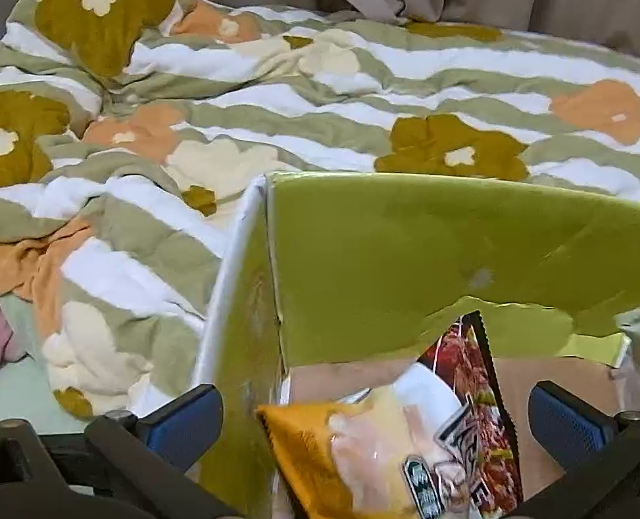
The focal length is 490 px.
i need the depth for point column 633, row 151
75.3 cm.
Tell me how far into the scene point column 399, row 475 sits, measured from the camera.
18.4 cm.
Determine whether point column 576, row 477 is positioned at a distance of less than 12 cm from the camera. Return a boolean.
True
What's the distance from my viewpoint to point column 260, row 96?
84.8 cm.
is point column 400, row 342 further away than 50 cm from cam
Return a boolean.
False
